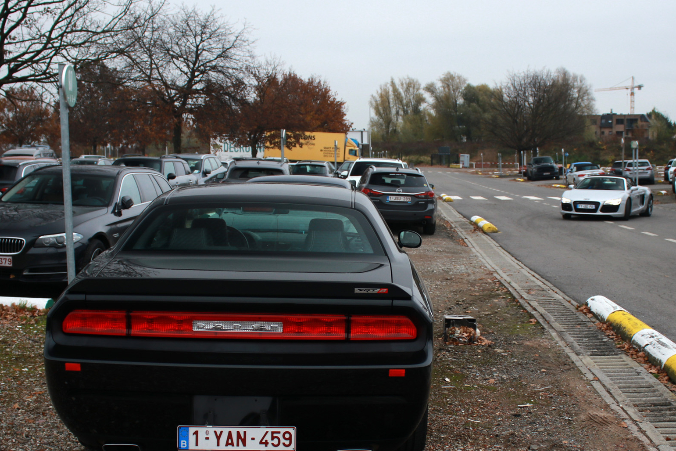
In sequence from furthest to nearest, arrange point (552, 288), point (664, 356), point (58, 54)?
point (58, 54) > point (552, 288) > point (664, 356)

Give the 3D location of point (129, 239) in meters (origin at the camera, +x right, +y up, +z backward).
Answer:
(-1.17, -0.08, -4.20)

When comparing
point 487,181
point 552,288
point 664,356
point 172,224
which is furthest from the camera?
point 487,181

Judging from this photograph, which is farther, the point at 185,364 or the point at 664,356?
the point at 664,356

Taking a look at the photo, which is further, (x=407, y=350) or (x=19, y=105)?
(x=19, y=105)

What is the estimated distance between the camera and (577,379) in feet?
18.9

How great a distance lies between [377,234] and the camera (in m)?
4.22

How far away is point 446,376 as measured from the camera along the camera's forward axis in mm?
5778

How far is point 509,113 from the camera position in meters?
71.8

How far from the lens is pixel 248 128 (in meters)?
39.3

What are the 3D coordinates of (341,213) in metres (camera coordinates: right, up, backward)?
(0.02, 0.07, -4.36)

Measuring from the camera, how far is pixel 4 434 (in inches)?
176

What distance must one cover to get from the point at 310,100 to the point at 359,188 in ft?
157

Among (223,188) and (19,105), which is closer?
(223,188)

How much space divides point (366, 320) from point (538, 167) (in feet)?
178

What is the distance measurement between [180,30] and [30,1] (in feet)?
39.8

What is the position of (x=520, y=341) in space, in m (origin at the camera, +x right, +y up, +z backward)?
(1.77, -1.13, -7.05)

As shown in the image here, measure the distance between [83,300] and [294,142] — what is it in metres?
42.8

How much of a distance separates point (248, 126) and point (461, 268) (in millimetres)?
28193

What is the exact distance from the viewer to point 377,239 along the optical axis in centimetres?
416

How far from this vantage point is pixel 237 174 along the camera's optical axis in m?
17.9

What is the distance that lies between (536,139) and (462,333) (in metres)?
66.7

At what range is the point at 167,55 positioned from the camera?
118 feet
